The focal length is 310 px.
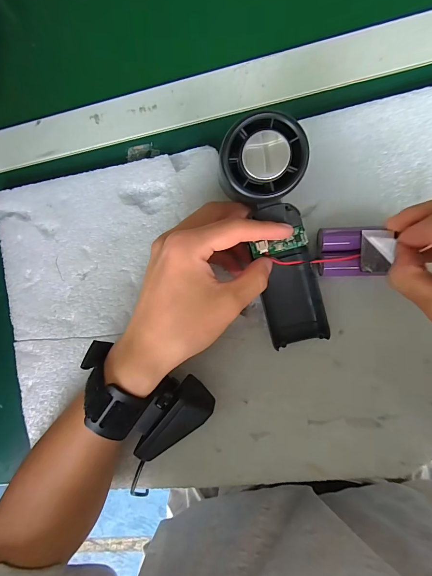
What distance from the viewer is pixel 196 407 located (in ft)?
0.728

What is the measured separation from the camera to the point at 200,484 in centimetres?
26.2

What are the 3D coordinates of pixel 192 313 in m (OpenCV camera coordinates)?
(-0.016, 0.015, 0.190)

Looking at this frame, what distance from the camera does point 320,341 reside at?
0.847 feet

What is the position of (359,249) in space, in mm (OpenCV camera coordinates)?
(100, -29, 233)

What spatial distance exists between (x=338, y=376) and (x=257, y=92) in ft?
0.797

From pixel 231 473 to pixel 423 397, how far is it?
15.9 cm

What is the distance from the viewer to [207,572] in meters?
0.235

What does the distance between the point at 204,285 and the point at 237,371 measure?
101mm

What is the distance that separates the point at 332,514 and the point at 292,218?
221mm

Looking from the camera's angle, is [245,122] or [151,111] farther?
[151,111]

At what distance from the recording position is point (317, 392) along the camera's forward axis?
0.258 metres

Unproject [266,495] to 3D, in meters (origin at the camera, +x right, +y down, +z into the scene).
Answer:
(0.041, 0.179, 0.285)

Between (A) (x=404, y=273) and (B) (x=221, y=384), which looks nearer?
(A) (x=404, y=273)

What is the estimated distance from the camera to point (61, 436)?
21.9 cm

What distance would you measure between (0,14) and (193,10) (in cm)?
33.1

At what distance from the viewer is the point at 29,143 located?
267mm

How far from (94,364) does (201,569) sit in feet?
0.567

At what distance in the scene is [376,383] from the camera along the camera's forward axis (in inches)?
10.16

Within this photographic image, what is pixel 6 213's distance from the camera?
257 mm
